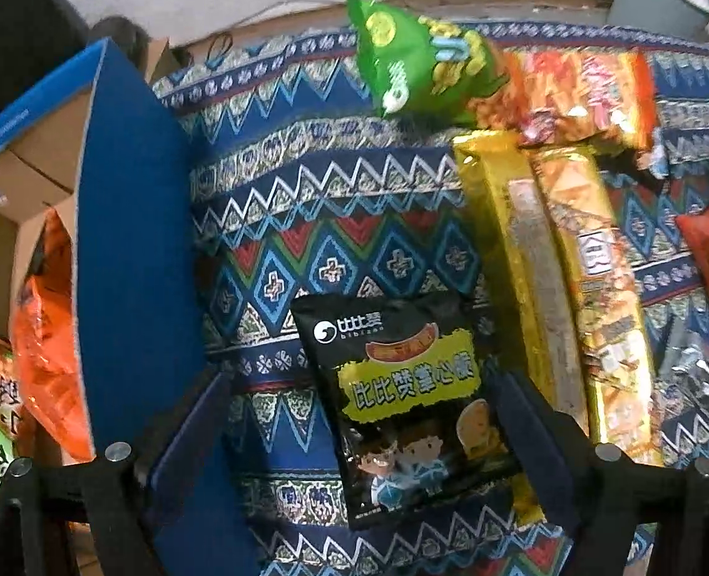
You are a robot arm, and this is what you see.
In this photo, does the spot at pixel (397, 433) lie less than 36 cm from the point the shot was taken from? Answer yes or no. yes
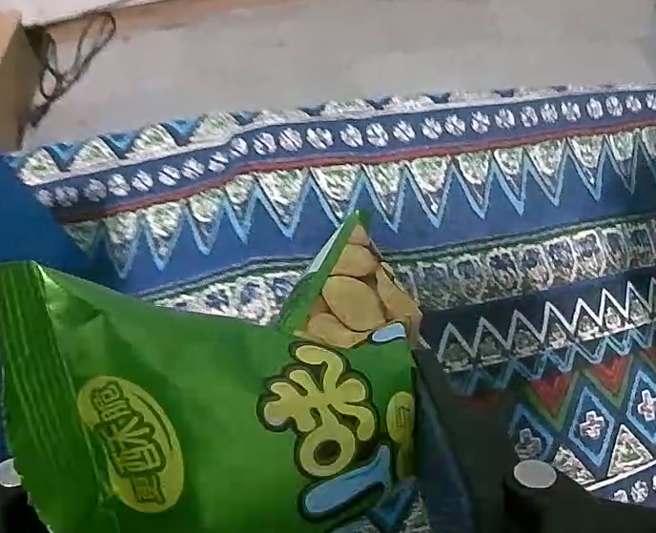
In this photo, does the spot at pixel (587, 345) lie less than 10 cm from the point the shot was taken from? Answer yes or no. no
